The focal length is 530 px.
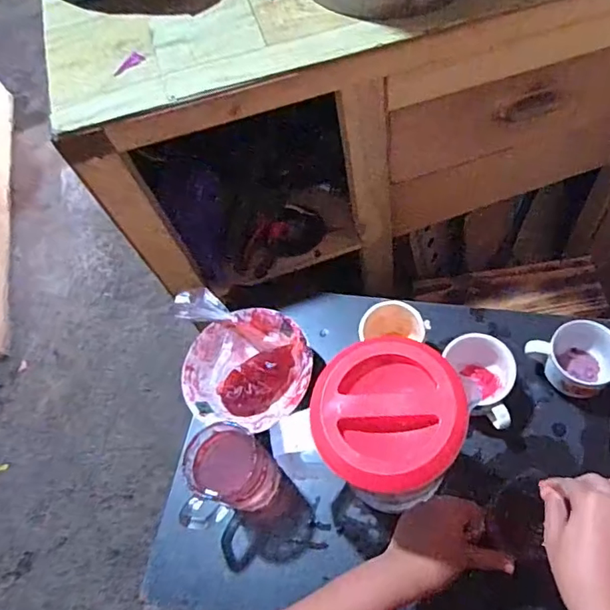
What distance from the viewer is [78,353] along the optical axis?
5.627 feet

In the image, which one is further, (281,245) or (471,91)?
(281,245)

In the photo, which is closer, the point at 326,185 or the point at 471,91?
the point at 471,91

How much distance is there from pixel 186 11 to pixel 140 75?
0.119 m

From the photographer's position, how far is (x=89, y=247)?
1911 millimetres

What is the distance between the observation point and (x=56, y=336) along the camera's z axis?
176.7 cm

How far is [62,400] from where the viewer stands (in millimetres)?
1645

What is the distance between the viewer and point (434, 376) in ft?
1.396

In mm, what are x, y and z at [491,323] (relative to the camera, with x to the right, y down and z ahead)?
(253, 25, 689)

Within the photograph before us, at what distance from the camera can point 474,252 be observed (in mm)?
962

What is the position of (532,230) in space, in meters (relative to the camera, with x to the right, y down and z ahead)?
(0.468, -0.153, 1.036)

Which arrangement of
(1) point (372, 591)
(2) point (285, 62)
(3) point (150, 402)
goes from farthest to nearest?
(3) point (150, 402) → (2) point (285, 62) → (1) point (372, 591)

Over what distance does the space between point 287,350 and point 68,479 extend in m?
1.122

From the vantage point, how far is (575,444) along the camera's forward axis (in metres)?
0.607

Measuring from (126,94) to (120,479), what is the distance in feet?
3.910

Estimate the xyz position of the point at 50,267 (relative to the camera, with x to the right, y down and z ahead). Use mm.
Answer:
(-818, -127, 1903)

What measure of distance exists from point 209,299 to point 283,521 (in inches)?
11.10

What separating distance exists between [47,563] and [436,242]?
4.177 ft

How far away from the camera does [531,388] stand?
0.637 m

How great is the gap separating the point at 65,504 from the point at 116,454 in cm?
17.1

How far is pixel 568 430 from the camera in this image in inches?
24.06

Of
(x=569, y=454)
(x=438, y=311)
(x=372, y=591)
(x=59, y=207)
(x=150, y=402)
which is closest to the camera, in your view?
(x=372, y=591)

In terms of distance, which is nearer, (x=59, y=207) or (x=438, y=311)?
(x=438, y=311)
